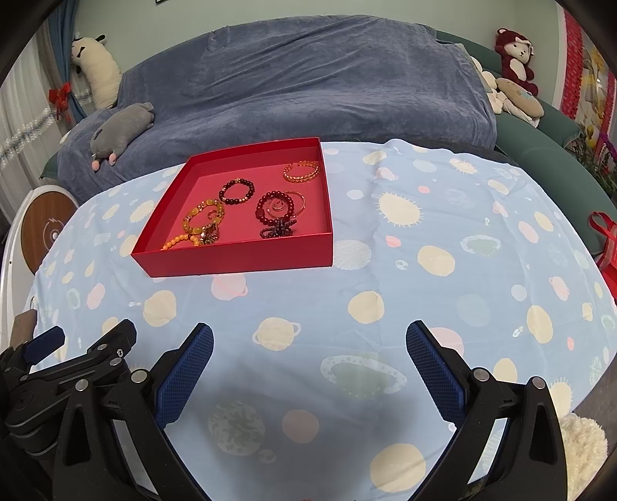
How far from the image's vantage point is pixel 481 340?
7.23 inches

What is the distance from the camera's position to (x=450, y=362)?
2.69 inches

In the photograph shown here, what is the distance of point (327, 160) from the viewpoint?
0.411 metres

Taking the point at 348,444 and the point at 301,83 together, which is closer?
the point at 348,444

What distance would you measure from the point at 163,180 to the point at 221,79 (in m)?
0.937

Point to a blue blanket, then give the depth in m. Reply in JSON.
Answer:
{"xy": [309, 77], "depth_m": 0.937}

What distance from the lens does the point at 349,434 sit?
0.152 metres

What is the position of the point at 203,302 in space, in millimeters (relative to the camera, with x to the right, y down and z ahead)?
(-116, 47, 241)

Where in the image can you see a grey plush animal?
(122, 131)

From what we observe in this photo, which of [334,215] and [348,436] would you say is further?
[334,215]

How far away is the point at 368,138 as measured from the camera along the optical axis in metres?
0.837

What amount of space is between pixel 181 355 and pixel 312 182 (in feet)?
1.105

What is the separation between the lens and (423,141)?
18.42 inches

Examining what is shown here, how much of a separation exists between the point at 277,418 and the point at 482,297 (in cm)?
24.1

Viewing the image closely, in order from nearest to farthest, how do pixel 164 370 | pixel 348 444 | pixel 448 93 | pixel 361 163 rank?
pixel 164 370 → pixel 348 444 → pixel 361 163 → pixel 448 93

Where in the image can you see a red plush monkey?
(517, 54)

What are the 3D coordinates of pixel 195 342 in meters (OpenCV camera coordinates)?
(-0.044, 0.032, 0.081)

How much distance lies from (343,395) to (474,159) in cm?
53.4

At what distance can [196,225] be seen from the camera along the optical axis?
1.068 ft

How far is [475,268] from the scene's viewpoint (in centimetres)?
23.8
